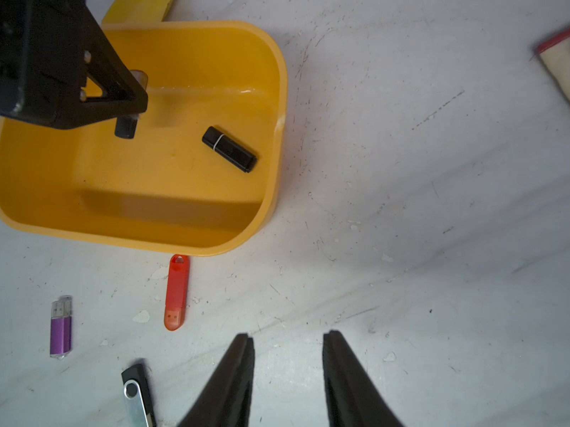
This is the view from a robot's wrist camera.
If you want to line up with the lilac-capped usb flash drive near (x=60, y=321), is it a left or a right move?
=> left
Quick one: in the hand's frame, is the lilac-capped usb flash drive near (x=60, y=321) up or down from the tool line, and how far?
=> 11.2 cm down
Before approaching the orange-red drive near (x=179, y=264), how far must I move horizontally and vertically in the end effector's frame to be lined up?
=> 10.2 cm to the left / 5.6 cm down
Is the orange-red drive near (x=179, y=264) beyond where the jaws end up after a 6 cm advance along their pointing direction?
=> yes
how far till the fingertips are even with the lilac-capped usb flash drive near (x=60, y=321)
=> 10.3 cm
